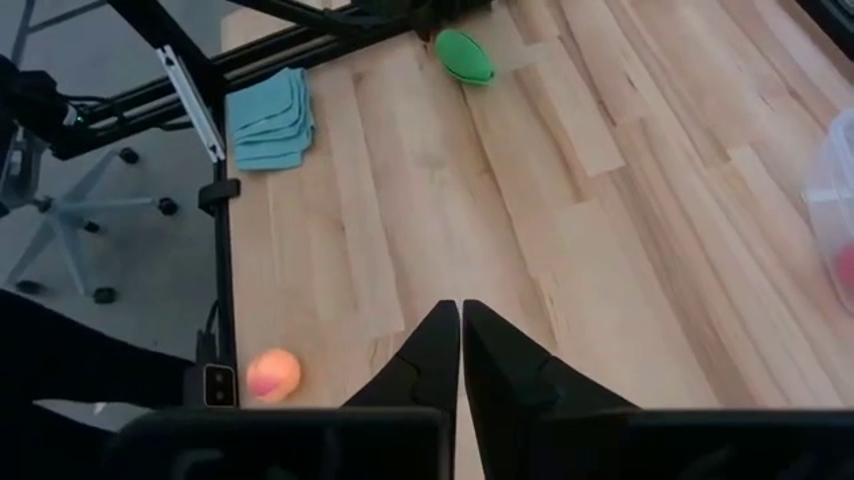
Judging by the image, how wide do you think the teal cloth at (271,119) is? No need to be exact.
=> 12 cm
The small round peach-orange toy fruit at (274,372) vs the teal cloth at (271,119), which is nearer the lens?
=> The small round peach-orange toy fruit
